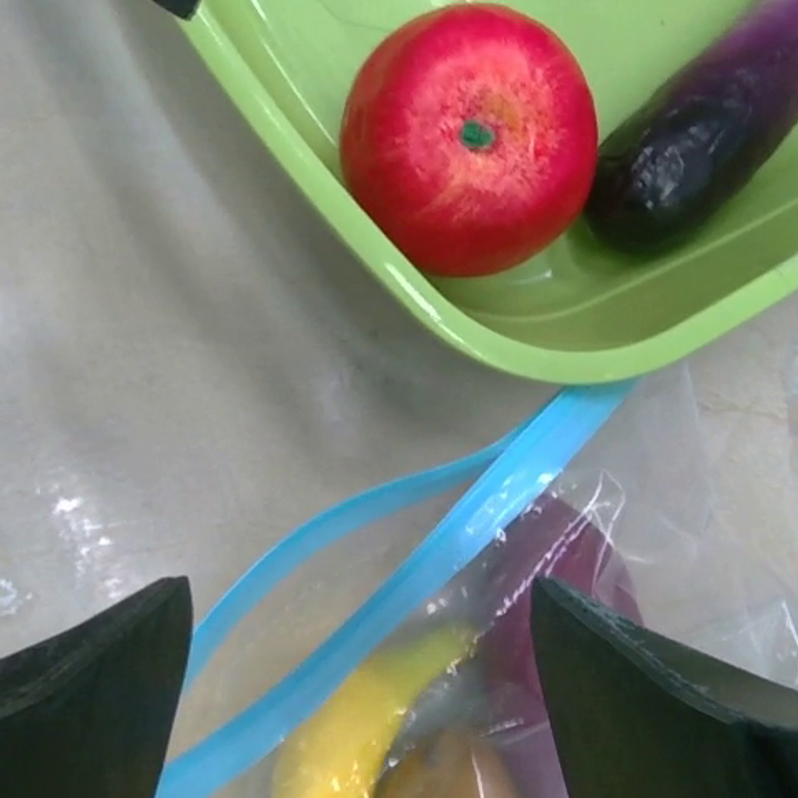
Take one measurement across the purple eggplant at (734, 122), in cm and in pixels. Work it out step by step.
Physical size ≈ 4.0 cm
Endpoints: (683, 67), (767, 157)
Apparent size = sqrt((767 - 683)^2 + (157 - 67)^2) = 123 px
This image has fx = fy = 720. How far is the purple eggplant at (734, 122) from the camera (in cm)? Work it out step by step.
Distance = focal length * physical size / apparent size = 720 * 4.0 / 123 = 23.4 cm
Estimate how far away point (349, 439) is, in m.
0.258
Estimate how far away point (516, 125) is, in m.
0.186
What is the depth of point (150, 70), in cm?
24.4
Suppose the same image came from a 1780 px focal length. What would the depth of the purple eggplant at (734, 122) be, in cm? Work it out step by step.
Distance = focal length * physical size / apparent size = 1780 * 4.0 / 123 = 57.9 cm
